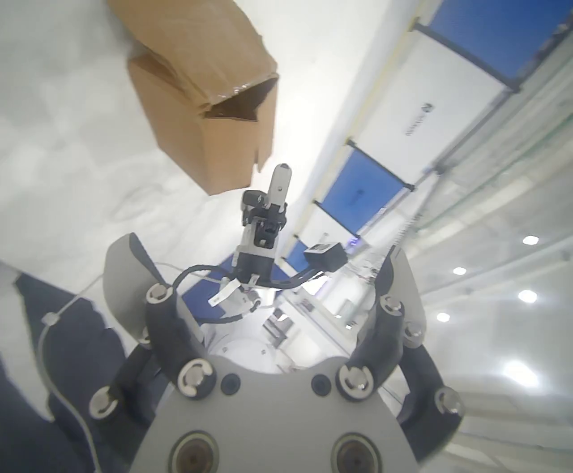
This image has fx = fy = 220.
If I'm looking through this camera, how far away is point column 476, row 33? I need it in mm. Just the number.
1686

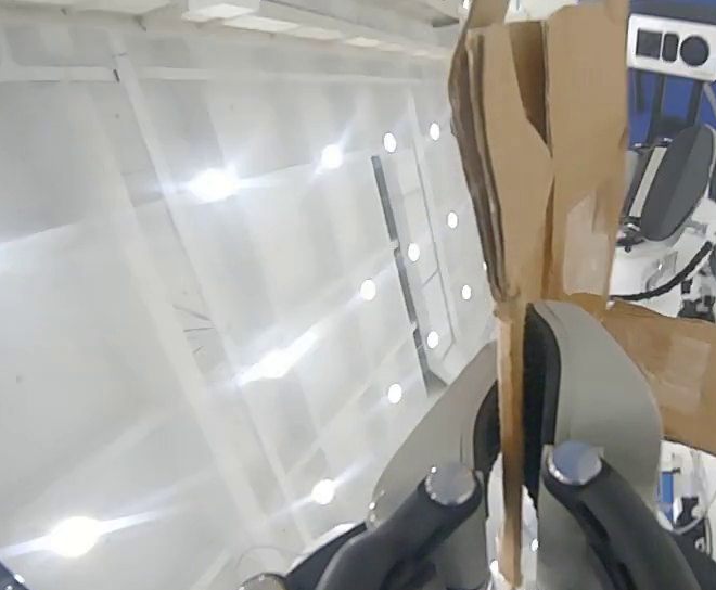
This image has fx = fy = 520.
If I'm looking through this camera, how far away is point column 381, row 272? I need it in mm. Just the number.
6482

